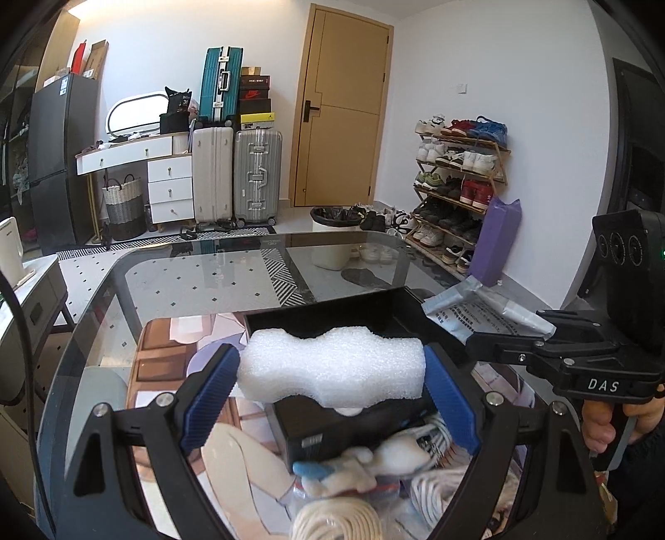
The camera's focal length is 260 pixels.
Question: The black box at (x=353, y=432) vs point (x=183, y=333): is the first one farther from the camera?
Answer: No.

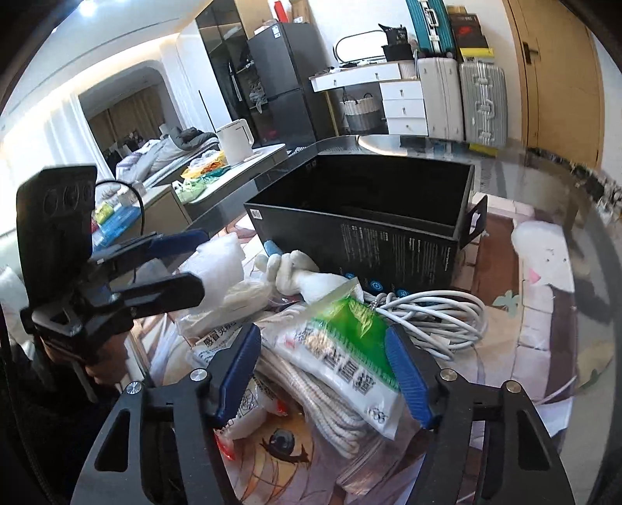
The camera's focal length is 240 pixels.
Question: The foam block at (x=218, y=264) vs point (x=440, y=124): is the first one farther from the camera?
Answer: No.

